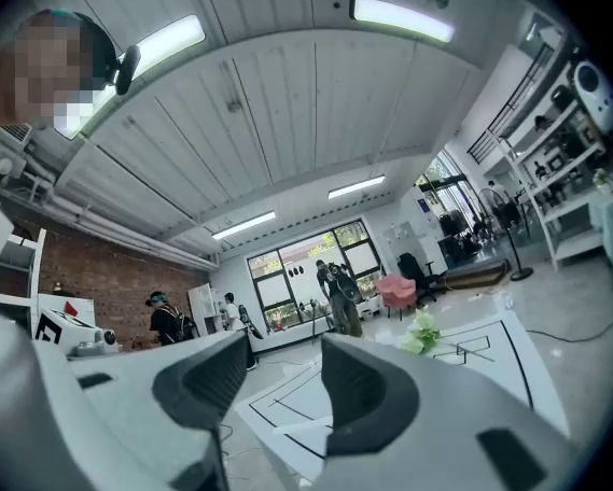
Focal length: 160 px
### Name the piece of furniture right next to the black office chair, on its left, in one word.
Armchair

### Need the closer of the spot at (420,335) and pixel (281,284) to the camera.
The spot at (420,335).

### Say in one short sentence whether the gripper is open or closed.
The gripper is open.

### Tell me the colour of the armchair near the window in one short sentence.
The armchair is pink.

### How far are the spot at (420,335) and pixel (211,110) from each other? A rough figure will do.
2.1 m.

